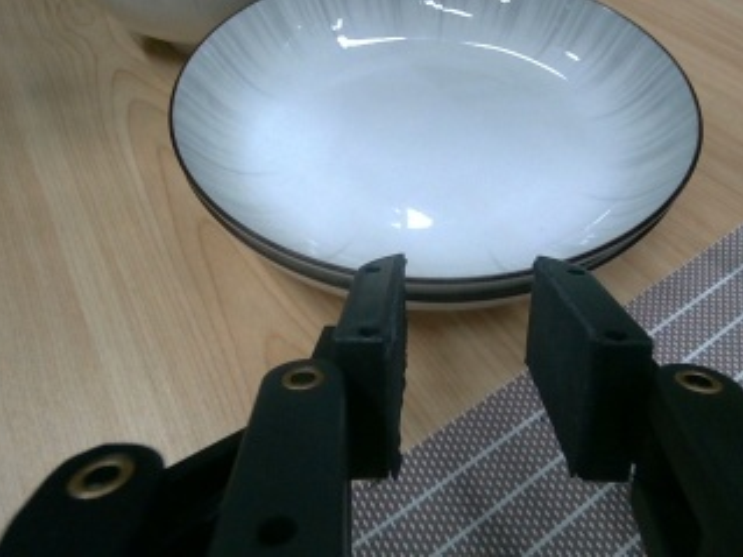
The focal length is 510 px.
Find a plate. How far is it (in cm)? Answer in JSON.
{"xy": [462, 131], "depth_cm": 20.1}
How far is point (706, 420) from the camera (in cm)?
6.1
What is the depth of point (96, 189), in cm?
19.6
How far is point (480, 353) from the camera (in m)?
0.158
